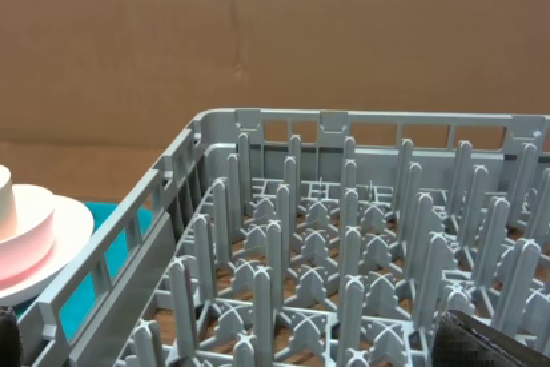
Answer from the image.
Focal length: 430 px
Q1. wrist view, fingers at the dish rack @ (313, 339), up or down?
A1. Move the hand down.

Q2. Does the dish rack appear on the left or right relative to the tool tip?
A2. From what I can see, right.

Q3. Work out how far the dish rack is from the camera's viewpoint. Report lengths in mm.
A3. It's roughly 277 mm from the lens.

